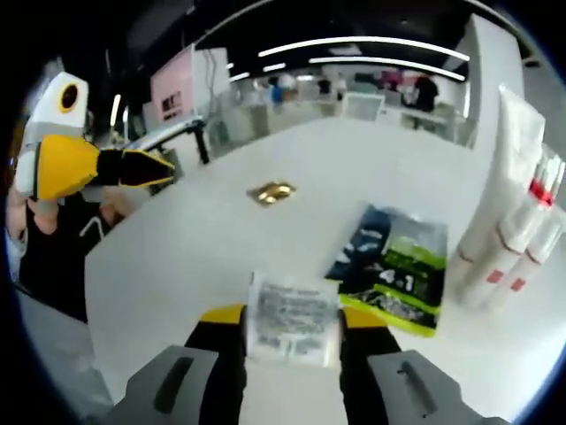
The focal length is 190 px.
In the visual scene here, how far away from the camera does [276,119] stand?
247.0cm

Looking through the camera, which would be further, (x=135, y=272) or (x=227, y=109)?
(x=227, y=109)

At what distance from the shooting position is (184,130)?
16.97 inches

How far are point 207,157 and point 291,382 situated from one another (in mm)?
769

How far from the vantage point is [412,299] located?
133 mm

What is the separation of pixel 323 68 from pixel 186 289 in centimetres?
519.2

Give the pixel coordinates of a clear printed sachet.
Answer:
[292, 329]

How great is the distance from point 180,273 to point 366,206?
25.6 centimetres

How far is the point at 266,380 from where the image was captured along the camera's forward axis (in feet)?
0.331

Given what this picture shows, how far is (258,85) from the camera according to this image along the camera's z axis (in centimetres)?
355.6

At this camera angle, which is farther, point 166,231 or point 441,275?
point 166,231

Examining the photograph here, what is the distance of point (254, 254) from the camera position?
0.202 metres

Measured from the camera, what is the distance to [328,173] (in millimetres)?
340

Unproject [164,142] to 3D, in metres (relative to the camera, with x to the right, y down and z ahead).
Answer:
(-0.357, -0.217, 0.397)

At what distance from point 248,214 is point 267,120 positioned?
9.181ft

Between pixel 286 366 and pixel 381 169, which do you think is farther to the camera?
pixel 381 169

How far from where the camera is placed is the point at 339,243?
20.3 cm

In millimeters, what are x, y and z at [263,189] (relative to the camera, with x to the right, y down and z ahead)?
(-51, -55, 313)
